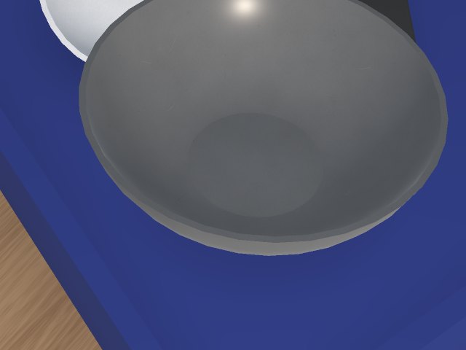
What distance is the spot at [65, 341] from the camera at? (Unit: centimeters) Tell me briefly.
Estimated at 41.6 cm.
If I'm looking through this camera, how far away is the bowl near [263, 119]? (Unit: centimeters) Tell me briefly.
Looks like 45.0 cm.
Along the viewing direction, how far away is the spot at [150, 94]? (Unit: centimeters) Tell me briefly.
Maybe 43.5 cm.
Less than 60 cm from the camera: is that where the spot at [173, 259] is? (yes/no)
yes
